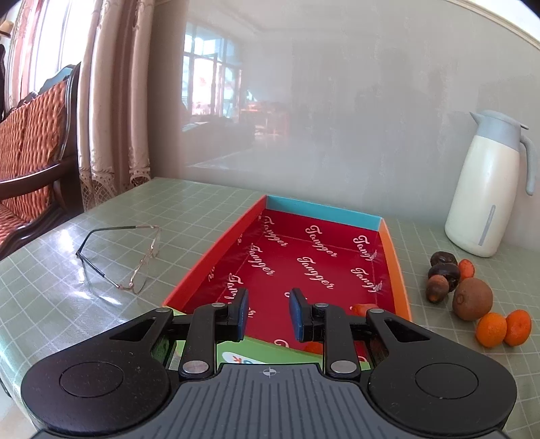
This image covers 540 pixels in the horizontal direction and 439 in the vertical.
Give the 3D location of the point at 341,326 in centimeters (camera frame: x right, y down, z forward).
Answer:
(2.5, 3.3, 8.3)

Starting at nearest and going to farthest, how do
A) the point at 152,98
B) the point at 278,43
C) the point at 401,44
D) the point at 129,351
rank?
the point at 129,351 < the point at 401,44 < the point at 278,43 < the point at 152,98

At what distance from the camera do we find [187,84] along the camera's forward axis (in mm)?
521

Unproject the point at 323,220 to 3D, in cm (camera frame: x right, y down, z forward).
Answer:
(7.1, -1.7, 33.2)

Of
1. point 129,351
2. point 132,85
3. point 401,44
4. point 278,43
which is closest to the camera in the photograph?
point 129,351

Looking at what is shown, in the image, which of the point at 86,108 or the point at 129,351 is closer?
the point at 129,351

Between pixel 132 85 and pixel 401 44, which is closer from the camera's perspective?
pixel 401 44

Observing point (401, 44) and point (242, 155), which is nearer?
point (401, 44)

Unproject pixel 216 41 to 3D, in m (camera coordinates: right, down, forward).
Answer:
(-0.124, -0.449, 0.453)

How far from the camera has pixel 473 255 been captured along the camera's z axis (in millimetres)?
346

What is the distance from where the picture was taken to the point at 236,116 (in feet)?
1.715

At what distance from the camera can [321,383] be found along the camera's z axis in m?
0.054

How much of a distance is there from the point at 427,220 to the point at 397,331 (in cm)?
49.9

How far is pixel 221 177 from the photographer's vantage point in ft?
1.961

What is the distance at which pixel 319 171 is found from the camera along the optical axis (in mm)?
518

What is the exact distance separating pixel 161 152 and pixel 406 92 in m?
0.614

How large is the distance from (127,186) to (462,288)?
0.729 m

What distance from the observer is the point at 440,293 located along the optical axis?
0.231 m

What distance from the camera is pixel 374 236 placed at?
1.045 feet

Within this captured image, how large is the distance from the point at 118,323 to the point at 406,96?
1.888 feet

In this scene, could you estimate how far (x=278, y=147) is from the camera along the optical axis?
525 mm

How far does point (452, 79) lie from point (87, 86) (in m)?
0.823

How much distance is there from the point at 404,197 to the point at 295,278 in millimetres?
351
